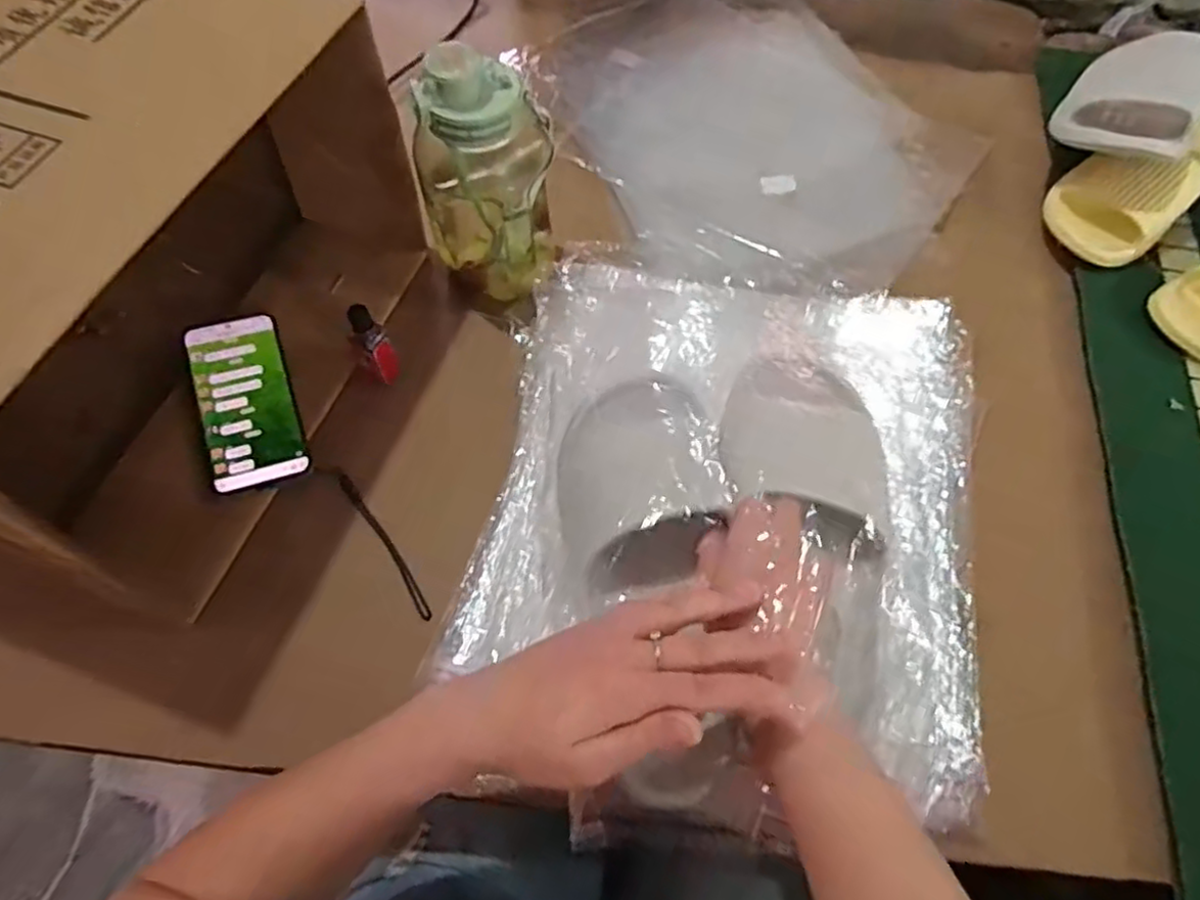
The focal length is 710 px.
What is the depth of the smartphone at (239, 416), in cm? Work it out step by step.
Opposite edges: (231, 319), (265, 484)
Physical span across the line of sight ~ 14.1 cm
Span in pixels = sqrt((265 - 231)**2 + (484 - 319)**2) = 168 px
Distance from the camera = focal length * physical span / span in pixels = 710 * 14.1 / 168 = 59.6 cm
